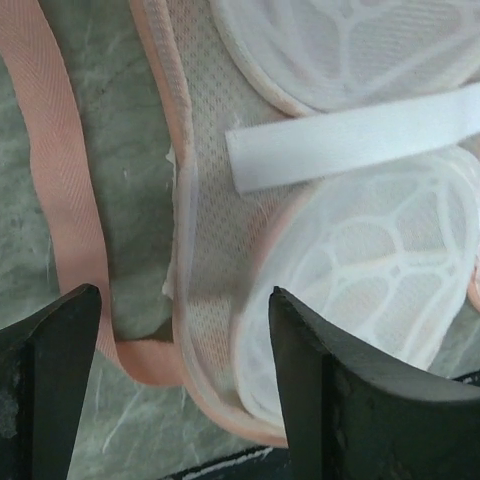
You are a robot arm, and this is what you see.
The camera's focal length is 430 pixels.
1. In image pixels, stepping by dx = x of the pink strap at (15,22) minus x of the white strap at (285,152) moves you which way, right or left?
left
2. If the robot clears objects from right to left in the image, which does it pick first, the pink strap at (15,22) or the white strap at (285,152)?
the white strap
